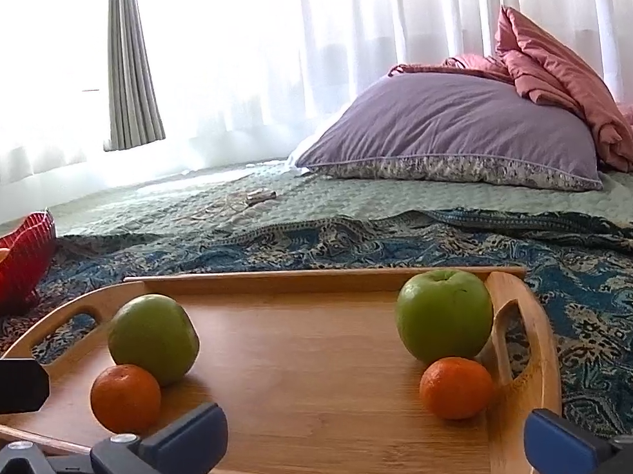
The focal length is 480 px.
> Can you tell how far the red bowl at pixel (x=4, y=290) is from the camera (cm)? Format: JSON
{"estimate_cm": 40.9}
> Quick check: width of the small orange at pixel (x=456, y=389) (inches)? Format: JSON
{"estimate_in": 1.4}
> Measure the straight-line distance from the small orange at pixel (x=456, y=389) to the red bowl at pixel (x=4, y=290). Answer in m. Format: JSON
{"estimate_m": 0.481}
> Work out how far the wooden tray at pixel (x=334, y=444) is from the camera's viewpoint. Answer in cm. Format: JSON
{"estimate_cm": 22.5}
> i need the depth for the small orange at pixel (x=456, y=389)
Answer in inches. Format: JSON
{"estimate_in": 8.8}
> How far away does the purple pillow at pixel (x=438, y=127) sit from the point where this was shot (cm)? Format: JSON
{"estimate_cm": 94.8}
